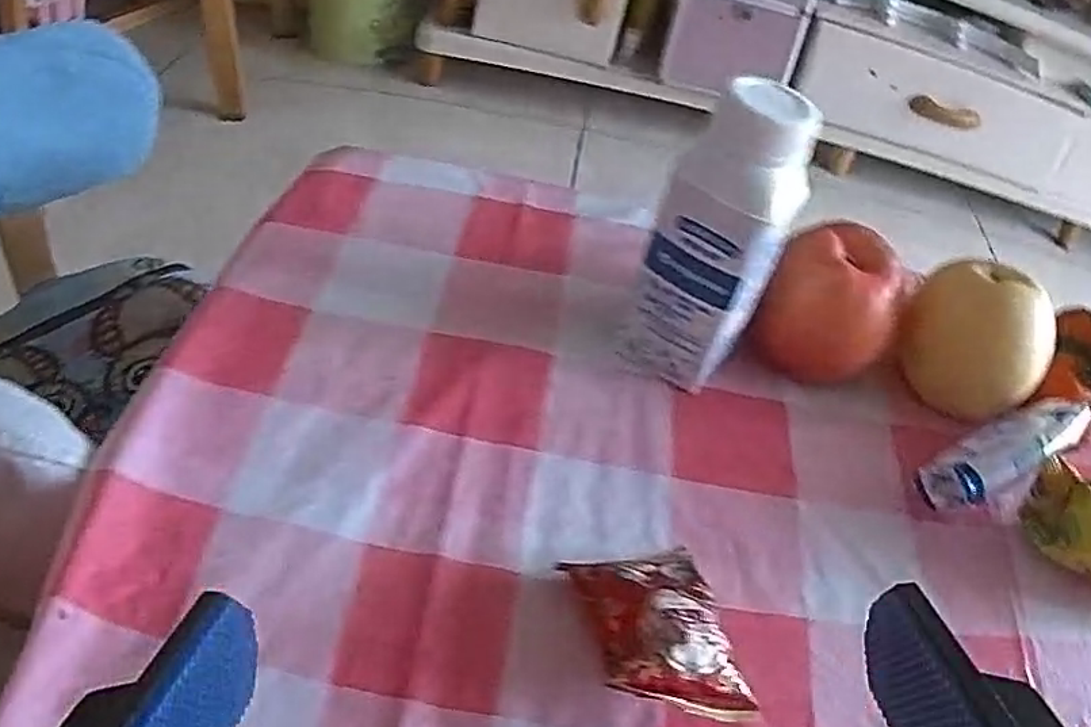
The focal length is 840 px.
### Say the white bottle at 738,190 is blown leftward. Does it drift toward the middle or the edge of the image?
the middle

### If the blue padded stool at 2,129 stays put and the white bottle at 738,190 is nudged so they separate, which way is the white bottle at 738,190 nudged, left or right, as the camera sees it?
right

